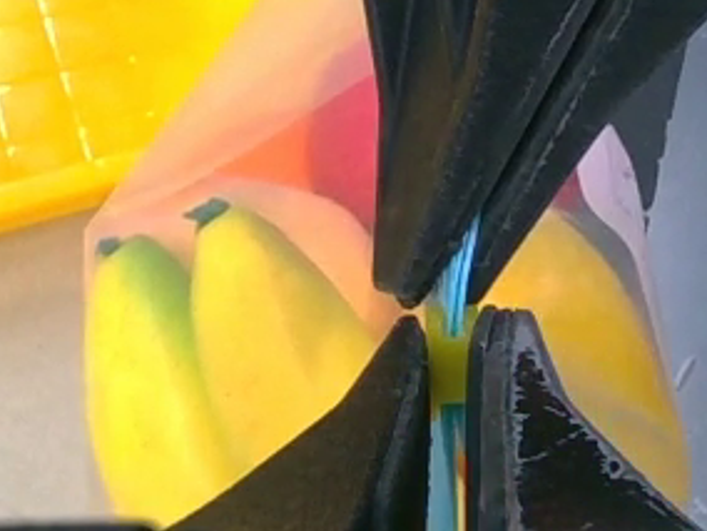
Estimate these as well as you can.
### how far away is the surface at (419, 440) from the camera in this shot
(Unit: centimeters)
9.8 cm

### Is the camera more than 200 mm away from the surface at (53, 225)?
yes

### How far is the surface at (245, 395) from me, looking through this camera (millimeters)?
171 mm

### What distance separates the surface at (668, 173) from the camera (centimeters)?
48.0 cm

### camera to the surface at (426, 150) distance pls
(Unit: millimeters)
140 mm

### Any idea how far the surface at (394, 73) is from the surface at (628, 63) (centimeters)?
3.7 cm

